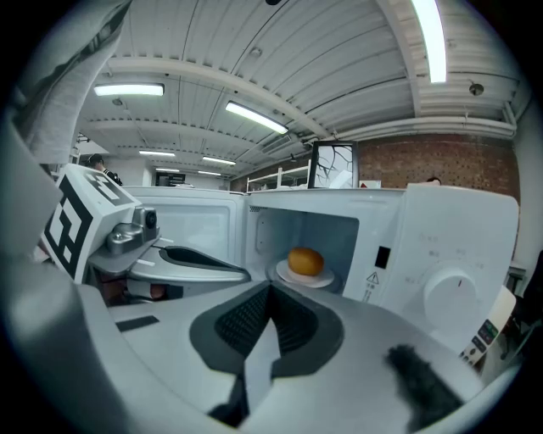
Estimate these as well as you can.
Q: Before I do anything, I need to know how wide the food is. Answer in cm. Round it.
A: It's about 9 centimetres across.
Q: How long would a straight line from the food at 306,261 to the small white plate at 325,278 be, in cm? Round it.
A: I'd say 6 centimetres.
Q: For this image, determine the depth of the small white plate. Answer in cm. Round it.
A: Depth: 28 centimetres.
